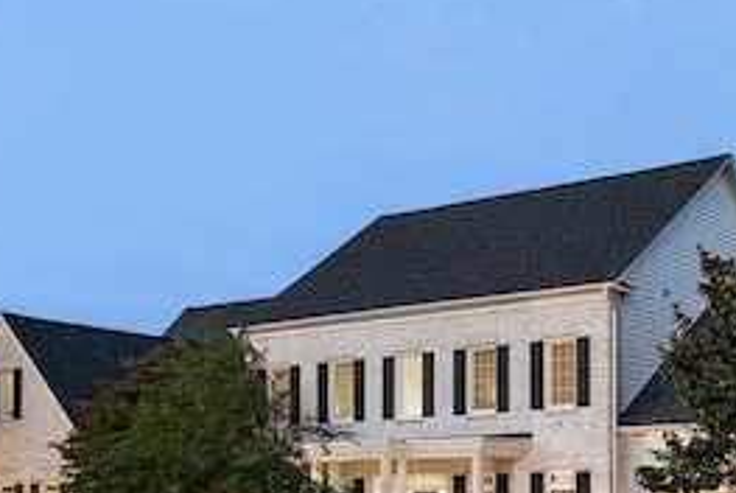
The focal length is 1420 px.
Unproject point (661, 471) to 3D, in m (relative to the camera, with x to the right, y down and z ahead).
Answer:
(5.14, 3.95, 24.39)

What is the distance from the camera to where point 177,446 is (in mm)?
24717

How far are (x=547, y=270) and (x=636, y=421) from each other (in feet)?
13.5

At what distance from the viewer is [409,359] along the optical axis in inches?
1291

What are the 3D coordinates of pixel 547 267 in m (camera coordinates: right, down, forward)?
(3.92, 0.46, 30.84)

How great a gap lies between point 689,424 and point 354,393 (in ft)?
31.0

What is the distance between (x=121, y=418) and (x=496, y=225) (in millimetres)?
9782

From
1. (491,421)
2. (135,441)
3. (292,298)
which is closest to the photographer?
(135,441)

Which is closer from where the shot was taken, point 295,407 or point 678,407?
point 678,407

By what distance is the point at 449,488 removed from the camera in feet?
105

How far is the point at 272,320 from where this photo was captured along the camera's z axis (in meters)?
35.6

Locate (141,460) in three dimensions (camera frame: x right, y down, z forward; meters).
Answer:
(-3.86, 3.68, 24.64)

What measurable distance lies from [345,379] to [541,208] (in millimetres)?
6240

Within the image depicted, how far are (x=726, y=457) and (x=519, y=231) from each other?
10388 mm

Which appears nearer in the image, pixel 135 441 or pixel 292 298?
pixel 135 441

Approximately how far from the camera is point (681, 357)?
23.9 meters

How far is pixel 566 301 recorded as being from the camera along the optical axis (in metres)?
29.9

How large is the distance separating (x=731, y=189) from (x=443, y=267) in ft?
22.9

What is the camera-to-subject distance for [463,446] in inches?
1167

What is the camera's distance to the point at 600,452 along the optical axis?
28.8 metres

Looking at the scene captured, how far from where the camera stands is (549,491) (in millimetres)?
29497

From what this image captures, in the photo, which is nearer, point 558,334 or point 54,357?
point 558,334

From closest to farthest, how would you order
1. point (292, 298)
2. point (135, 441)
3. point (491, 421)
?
point (135, 441) < point (491, 421) < point (292, 298)
